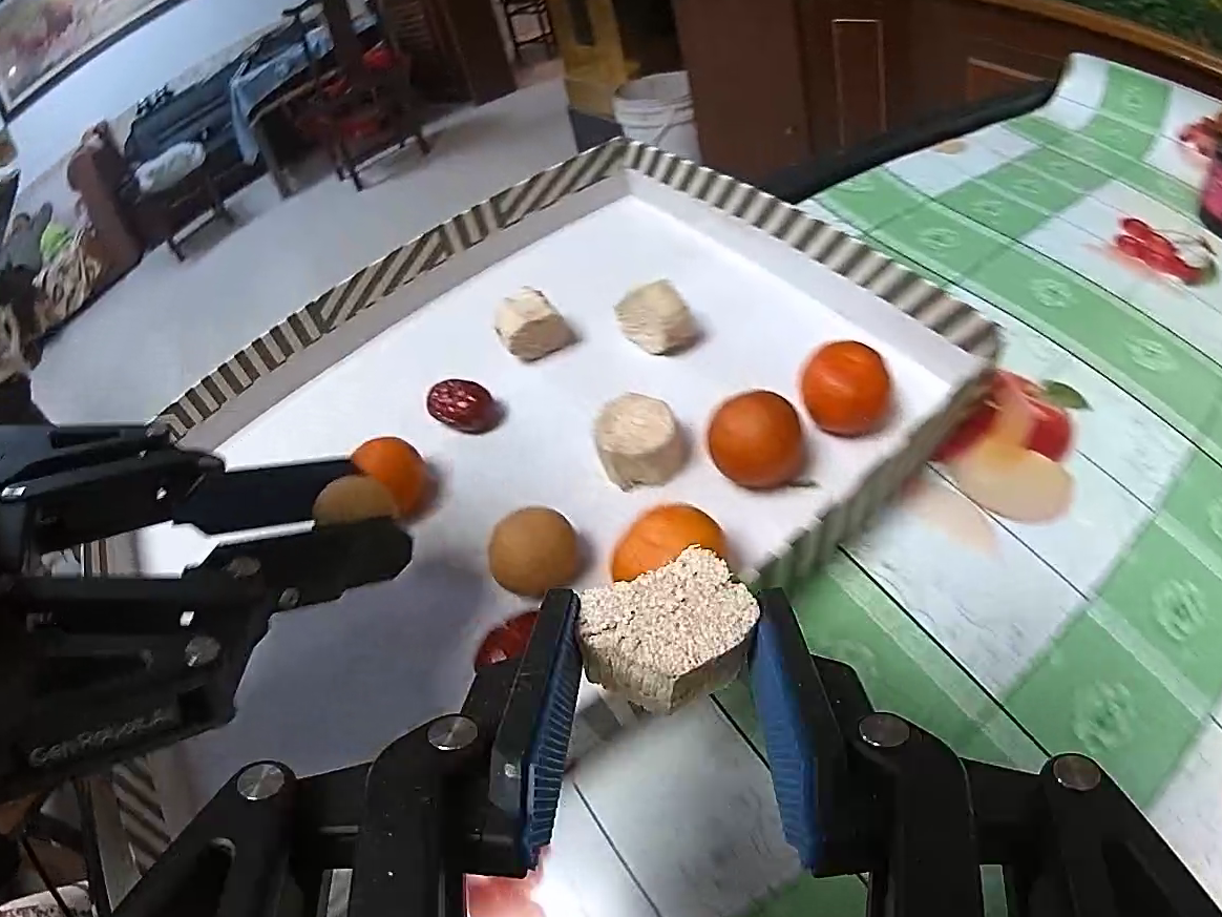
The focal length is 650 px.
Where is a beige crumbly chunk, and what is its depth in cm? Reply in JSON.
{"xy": [665, 634], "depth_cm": 10.9}
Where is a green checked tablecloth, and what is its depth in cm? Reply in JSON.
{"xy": [1121, 592], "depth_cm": 16.1}
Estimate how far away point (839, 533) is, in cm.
18.1
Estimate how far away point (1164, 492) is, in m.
0.18
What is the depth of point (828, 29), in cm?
111.6
